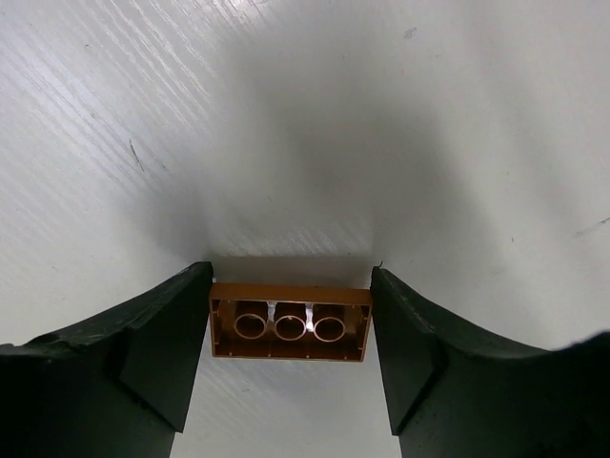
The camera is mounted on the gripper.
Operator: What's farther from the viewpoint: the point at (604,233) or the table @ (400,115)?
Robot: The point at (604,233).
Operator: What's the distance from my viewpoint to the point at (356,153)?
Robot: Roughly 13.4 centimetres.
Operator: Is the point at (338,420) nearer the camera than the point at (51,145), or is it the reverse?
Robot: The point at (51,145).
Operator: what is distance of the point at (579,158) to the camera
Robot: Roughly 14.0 centimetres.
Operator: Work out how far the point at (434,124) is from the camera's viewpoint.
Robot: Roughly 13.1 centimetres.
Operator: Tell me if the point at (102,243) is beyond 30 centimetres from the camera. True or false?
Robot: False.
